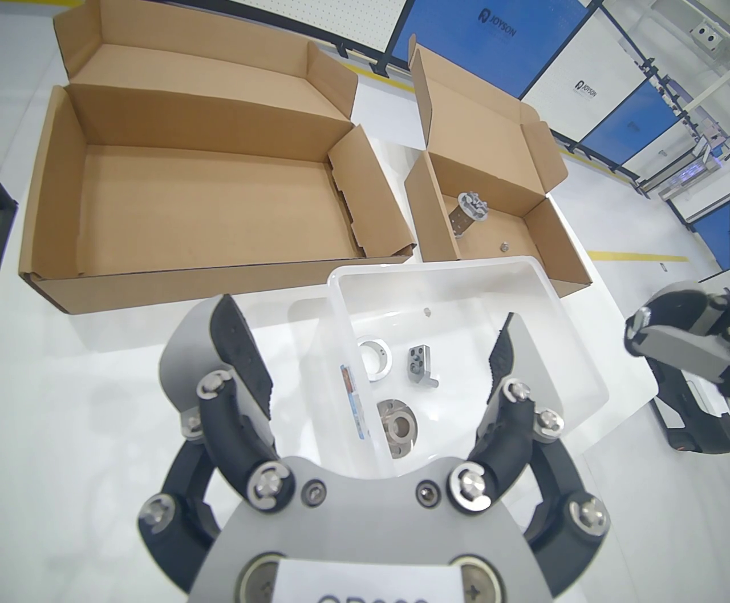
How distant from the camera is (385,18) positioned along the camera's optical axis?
164.7 cm

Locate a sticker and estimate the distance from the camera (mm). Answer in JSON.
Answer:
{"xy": [355, 398], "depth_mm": 202}

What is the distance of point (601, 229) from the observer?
2.437 metres

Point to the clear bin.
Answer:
[434, 265]

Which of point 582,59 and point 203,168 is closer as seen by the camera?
point 203,168

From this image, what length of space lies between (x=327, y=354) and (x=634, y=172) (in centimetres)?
595.9

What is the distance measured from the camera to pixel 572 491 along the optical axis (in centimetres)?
6.8

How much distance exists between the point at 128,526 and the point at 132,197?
11.84 inches

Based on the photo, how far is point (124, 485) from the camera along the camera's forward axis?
0.615 feet

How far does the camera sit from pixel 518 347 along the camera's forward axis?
0.097 metres

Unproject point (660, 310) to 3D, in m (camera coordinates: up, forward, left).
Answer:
(-0.006, 0.198, -0.234)

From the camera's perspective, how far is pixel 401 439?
267 mm

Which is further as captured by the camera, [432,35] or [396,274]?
[432,35]

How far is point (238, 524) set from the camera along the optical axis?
2.26 inches

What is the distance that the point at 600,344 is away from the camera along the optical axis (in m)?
0.513

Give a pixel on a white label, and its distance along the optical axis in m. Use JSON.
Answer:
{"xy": [365, 578], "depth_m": 0.047}

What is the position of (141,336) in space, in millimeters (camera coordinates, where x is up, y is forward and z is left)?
(-29, 233, 196)

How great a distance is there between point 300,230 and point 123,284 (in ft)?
0.644

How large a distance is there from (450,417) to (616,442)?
5.209ft

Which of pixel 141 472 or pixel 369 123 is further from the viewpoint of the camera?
pixel 369 123
